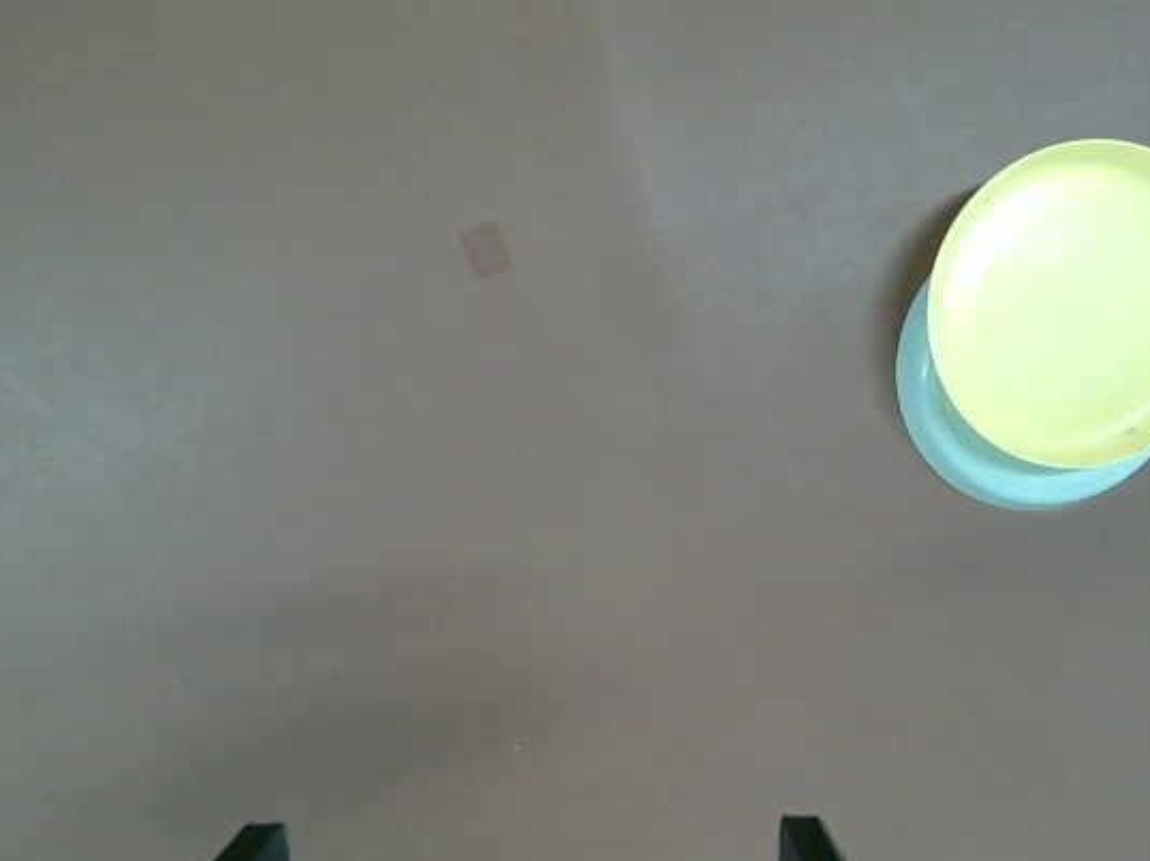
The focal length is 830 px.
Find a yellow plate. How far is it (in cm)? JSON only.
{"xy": [1089, 283], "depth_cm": 45.9}
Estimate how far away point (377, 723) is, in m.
0.54
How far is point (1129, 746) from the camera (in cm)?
54.7
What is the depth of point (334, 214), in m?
0.49
